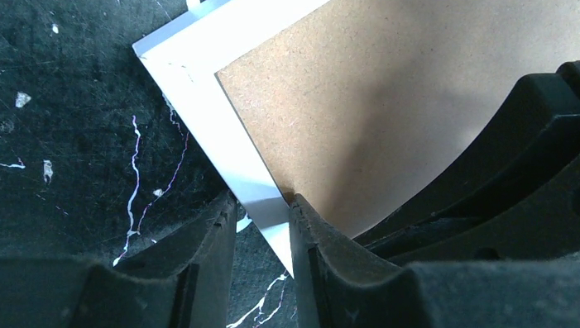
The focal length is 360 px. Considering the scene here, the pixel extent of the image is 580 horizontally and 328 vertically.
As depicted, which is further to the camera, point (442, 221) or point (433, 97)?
point (433, 97)

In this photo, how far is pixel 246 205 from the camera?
14.3 centimetres

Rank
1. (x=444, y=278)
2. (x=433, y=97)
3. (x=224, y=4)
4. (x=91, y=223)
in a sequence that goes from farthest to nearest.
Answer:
(x=433, y=97)
(x=91, y=223)
(x=224, y=4)
(x=444, y=278)

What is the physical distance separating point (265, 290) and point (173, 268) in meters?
0.13

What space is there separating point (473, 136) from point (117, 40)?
180 millimetres

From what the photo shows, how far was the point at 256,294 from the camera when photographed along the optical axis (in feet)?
0.63

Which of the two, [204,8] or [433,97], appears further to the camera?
[433,97]

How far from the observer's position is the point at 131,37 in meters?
0.10

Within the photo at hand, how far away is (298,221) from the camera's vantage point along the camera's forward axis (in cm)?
11.0

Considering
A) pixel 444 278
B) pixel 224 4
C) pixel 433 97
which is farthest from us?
pixel 433 97

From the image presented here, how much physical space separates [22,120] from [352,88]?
0.11m

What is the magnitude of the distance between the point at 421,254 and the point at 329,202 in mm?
49

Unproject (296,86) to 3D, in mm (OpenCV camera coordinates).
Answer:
(2, -28, 130)

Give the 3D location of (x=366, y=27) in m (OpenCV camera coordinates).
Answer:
(0.028, -0.051, 0.133)

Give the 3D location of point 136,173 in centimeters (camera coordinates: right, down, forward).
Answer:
(-5.4, 0.3, 12.3)

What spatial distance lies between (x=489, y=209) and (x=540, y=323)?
4.27 inches

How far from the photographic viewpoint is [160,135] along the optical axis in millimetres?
121

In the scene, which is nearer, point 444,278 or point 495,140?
point 444,278

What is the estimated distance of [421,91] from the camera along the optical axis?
0.16 meters

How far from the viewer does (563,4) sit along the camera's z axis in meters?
0.18

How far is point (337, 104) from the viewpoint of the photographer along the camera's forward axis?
0.470 feet

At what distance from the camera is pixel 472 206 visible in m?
0.13

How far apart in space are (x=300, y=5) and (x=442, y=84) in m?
0.09
